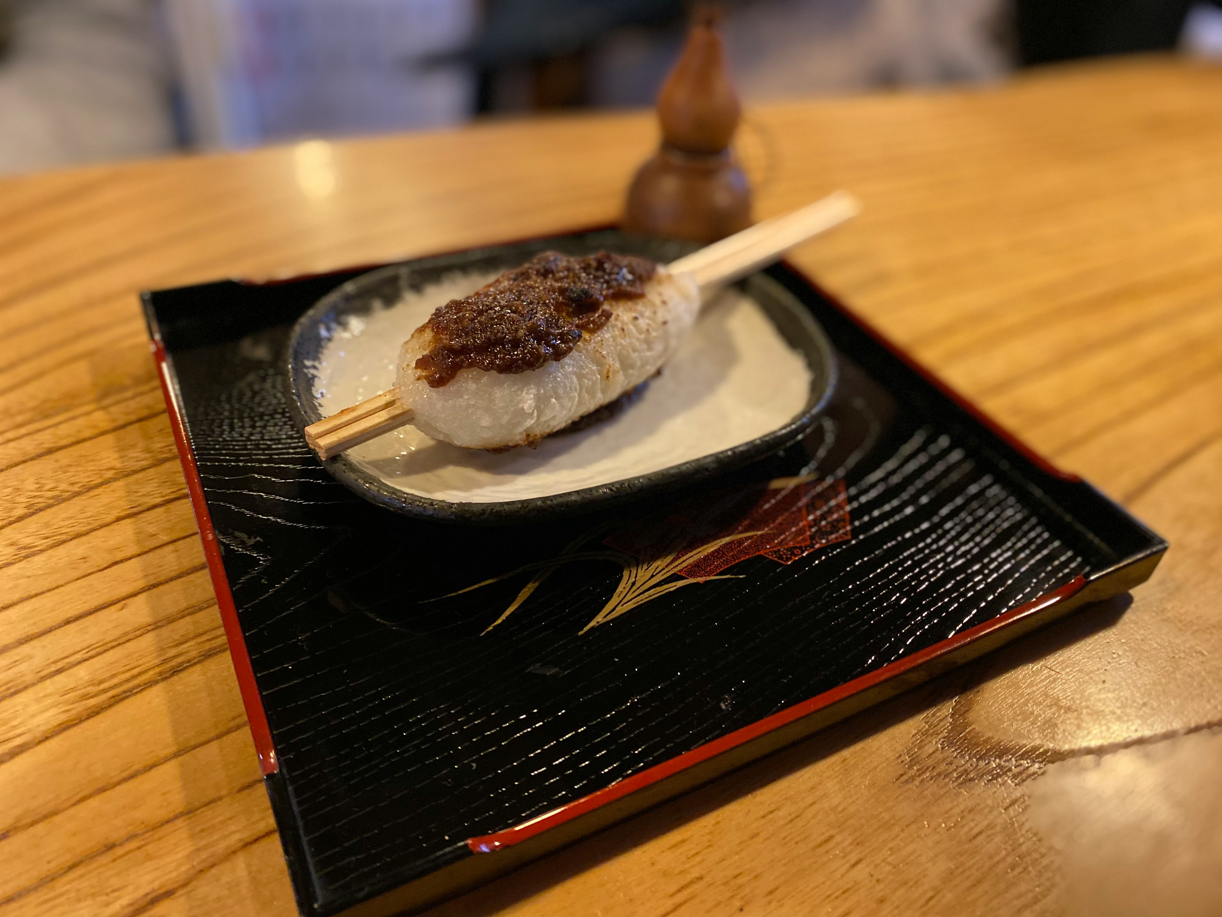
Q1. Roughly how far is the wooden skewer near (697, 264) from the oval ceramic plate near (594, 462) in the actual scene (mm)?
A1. about 86 mm

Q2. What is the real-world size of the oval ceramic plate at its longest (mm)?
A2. about 159 mm

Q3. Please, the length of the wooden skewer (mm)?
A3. about 197 mm

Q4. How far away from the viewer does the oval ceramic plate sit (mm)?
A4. about 278 mm

